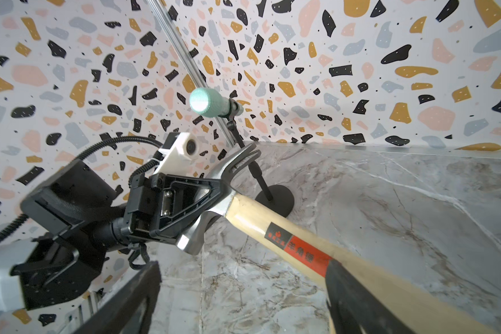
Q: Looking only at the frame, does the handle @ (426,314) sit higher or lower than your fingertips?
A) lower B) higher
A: A
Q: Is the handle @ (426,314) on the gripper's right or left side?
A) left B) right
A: B
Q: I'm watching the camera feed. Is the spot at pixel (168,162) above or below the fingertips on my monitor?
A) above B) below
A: A
